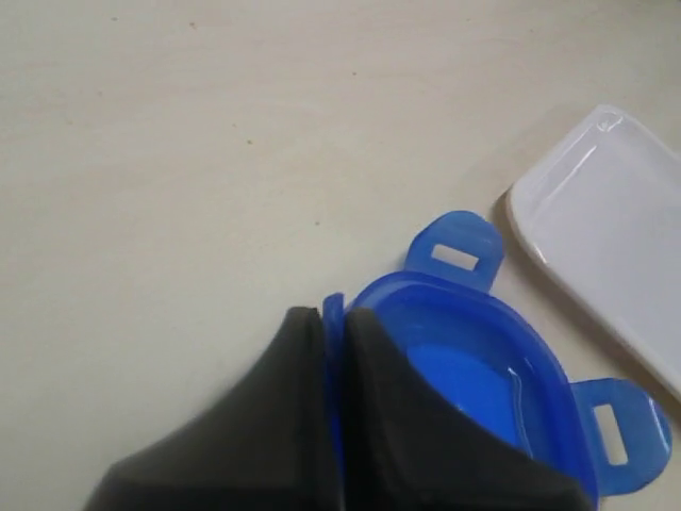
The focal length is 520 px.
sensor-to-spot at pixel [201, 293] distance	5.5 inches
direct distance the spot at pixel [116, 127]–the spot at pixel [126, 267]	2.0 inches
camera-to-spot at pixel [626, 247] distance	9.8 inches
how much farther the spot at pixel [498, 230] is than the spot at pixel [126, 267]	3.1 inches
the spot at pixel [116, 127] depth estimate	6.4 inches
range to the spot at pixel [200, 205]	6.2 inches
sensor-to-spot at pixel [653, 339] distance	8.4 inches
